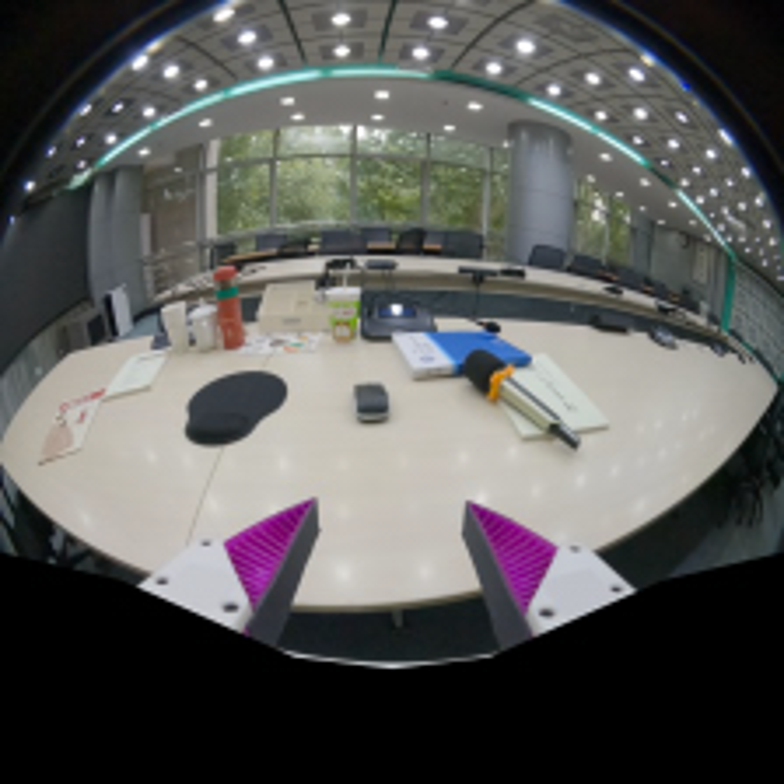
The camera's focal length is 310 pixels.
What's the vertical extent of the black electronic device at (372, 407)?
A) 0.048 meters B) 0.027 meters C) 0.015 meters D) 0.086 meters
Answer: B) 0.027 meters
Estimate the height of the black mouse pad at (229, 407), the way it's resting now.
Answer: 0.018 meters
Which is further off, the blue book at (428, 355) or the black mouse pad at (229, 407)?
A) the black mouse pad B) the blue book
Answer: B) the blue book
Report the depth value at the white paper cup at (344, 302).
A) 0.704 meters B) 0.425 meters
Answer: A) 0.704 meters
